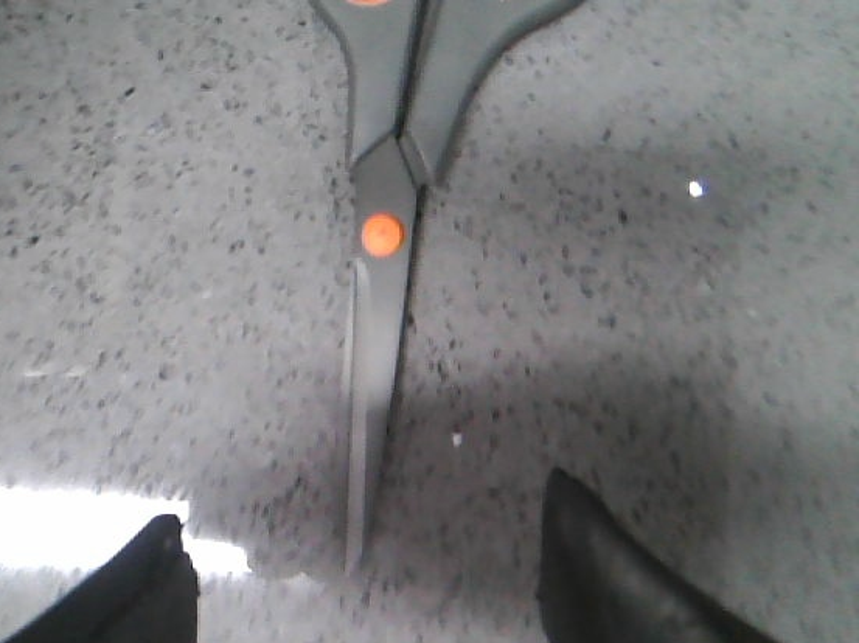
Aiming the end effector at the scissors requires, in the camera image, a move up.
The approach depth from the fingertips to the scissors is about 11 cm.
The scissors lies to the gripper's right.
